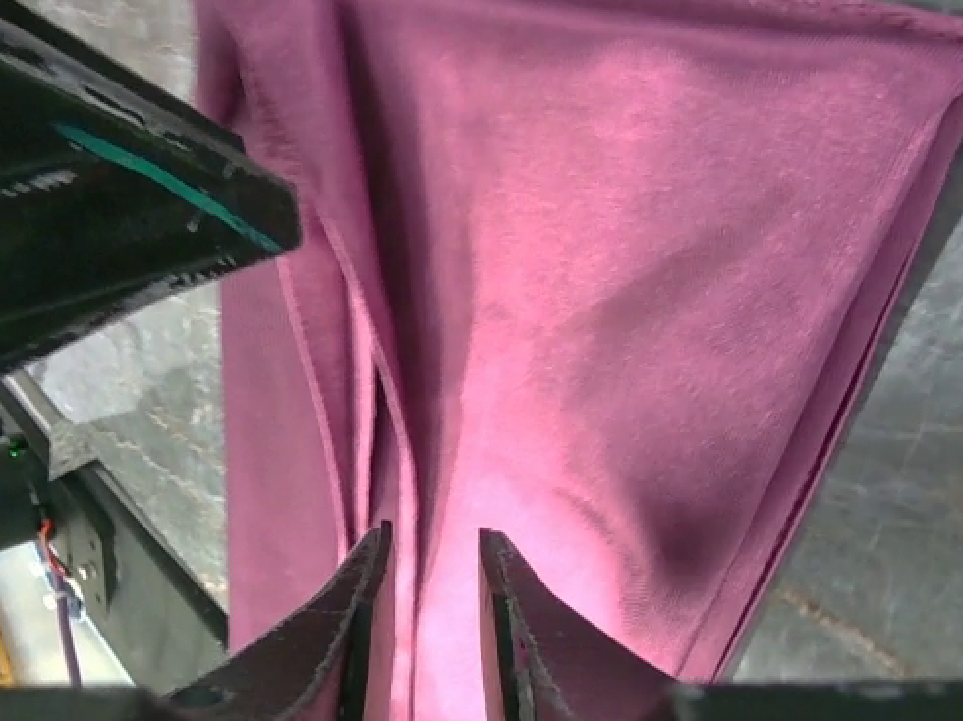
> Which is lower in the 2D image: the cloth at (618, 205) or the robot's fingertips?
the robot's fingertips
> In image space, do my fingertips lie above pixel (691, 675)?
yes
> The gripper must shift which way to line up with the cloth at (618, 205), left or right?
right
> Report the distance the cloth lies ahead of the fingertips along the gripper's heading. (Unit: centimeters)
3.7
